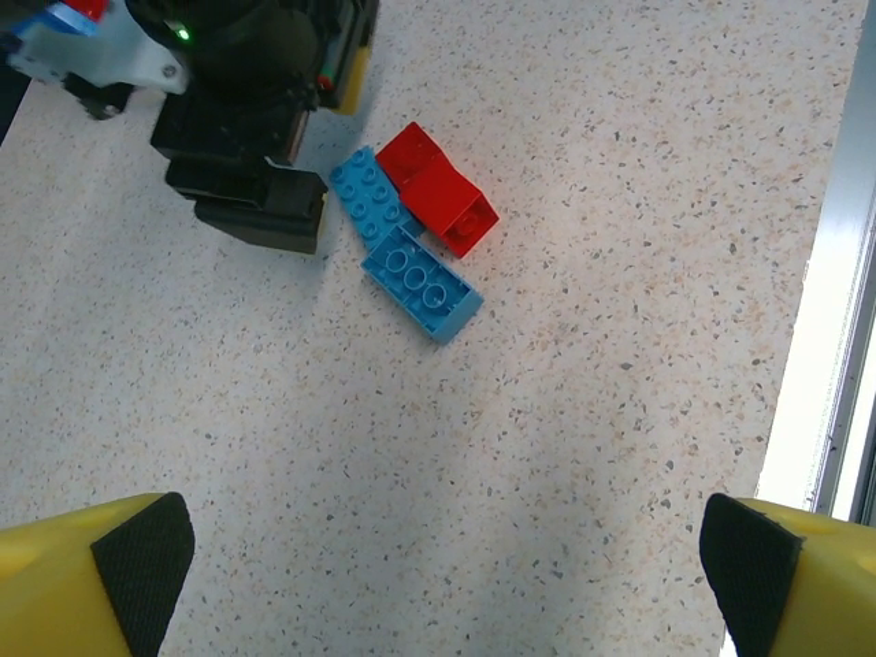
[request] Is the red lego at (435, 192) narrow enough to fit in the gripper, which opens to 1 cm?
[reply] no
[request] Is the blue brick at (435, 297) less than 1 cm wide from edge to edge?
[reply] no
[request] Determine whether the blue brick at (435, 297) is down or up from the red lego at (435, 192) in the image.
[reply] down
